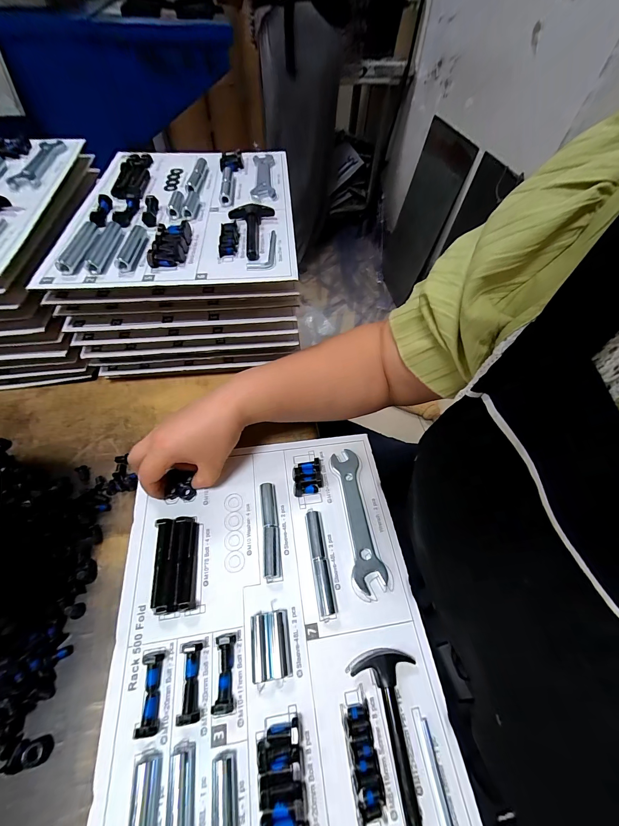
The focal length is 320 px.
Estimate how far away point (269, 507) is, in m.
0.345
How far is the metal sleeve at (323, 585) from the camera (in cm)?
31.0
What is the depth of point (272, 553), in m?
0.317
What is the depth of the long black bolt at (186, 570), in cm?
31.7
